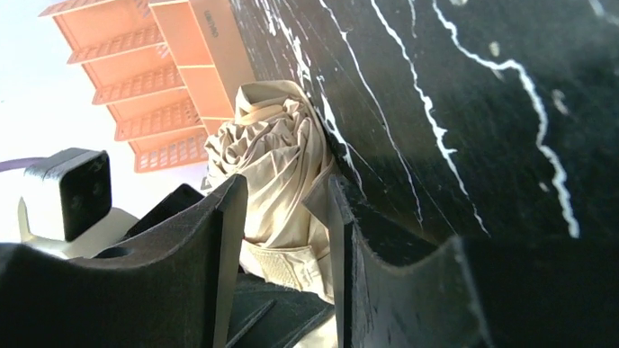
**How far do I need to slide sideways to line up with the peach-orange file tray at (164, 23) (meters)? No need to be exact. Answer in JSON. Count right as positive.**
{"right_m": -0.16}

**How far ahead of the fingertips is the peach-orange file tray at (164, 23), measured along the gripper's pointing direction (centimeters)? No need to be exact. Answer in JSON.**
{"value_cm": 33}

